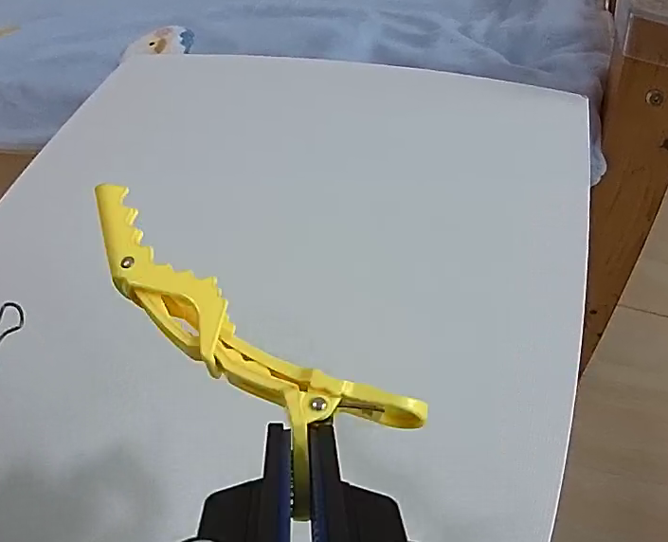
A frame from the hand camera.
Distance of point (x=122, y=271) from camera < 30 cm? Yes.
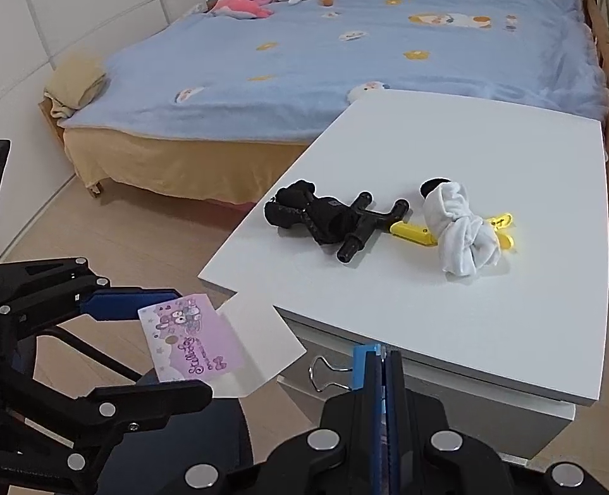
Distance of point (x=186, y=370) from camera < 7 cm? No.
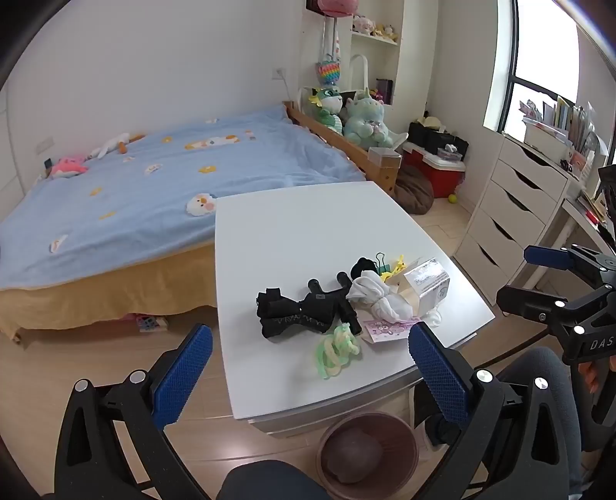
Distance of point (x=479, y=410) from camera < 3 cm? No.
